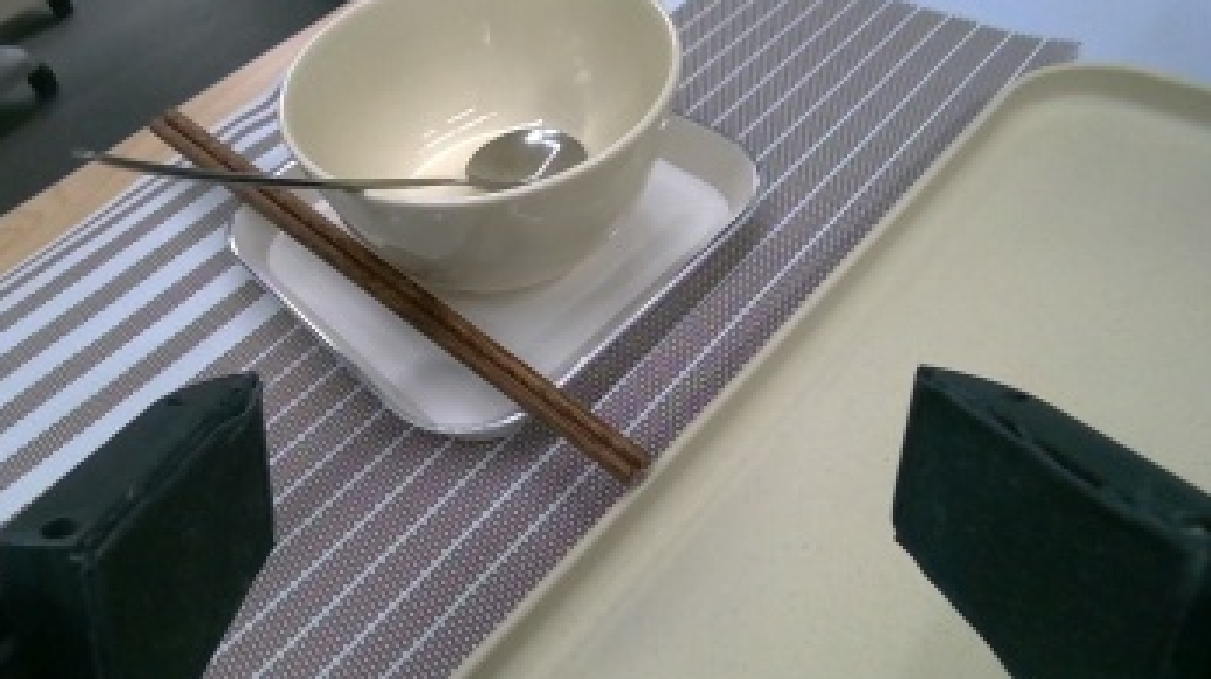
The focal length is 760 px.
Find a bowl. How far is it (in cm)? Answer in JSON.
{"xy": [495, 47], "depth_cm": 27.2}
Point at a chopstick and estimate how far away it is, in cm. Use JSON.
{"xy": [425, 313], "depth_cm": 23.6}
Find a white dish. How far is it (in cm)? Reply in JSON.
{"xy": [558, 320], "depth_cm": 24.9}
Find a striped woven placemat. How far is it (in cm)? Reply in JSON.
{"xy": [841, 75], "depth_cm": 30.5}
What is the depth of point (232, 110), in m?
0.383
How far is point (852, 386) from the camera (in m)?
0.219
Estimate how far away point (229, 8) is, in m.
1.705
